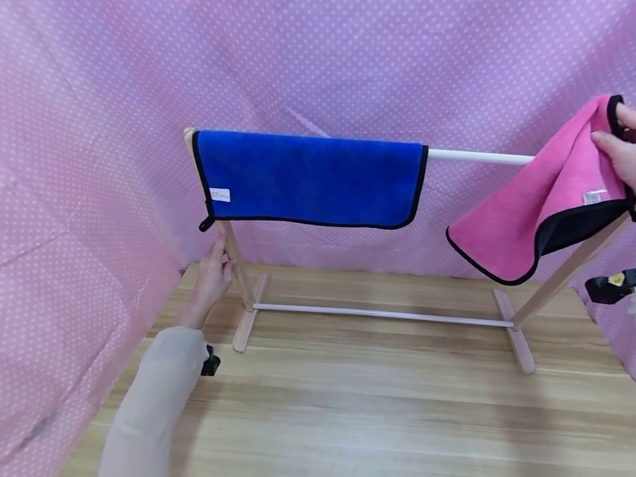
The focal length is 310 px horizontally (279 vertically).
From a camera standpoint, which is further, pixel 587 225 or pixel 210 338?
pixel 210 338

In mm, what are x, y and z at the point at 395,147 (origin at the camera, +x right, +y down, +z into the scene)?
(94, -123, 366)

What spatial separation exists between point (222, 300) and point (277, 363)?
22.0cm

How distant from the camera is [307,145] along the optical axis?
15.09 inches

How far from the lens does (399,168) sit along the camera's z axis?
38.1 centimetres

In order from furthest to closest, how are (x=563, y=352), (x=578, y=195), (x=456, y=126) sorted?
(x=563, y=352), (x=456, y=126), (x=578, y=195)

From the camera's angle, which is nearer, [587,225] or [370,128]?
[587,225]

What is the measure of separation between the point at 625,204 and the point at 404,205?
0.259 m

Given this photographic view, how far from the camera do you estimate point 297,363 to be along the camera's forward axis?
612mm

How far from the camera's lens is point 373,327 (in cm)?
67.3

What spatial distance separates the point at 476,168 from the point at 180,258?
0.707 metres

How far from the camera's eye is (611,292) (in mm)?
300

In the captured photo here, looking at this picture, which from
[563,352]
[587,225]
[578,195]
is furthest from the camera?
[563,352]

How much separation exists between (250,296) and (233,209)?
0.291 meters

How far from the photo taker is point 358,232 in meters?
0.693

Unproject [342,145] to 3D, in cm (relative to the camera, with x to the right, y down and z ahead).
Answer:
(3.0, -12.7, 37.7)

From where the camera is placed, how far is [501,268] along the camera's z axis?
0.437m

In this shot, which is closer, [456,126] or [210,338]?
[456,126]

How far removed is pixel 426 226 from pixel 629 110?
0.366m

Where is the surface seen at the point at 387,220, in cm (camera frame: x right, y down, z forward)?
(10.0, -2.9, 43.3)

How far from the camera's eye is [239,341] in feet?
2.121

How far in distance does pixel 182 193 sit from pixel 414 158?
1.632 feet

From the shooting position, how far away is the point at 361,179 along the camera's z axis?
40.1 cm
